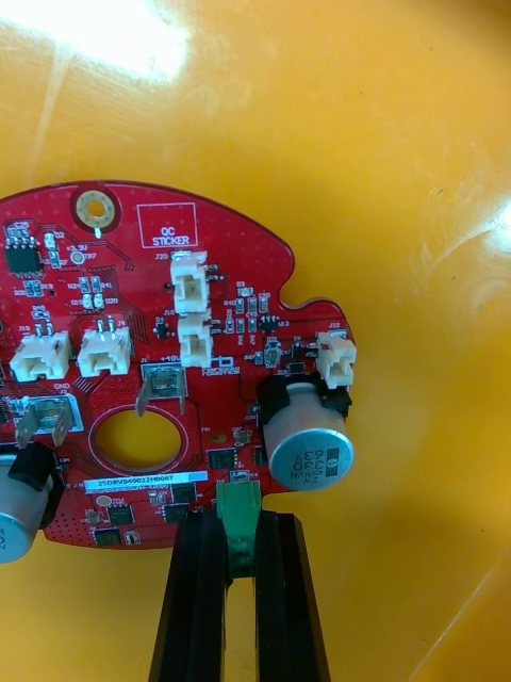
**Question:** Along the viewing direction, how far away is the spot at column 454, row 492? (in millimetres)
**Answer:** 110 millimetres.

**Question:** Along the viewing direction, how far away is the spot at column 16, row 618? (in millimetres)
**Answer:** 112 millimetres.

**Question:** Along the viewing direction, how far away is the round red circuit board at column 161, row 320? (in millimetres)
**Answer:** 84 millimetres.

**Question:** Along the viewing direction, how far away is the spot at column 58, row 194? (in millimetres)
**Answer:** 73 millimetres.

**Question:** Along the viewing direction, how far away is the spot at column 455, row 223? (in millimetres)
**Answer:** 86 millimetres.

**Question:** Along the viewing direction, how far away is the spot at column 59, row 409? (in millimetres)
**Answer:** 87 millimetres.

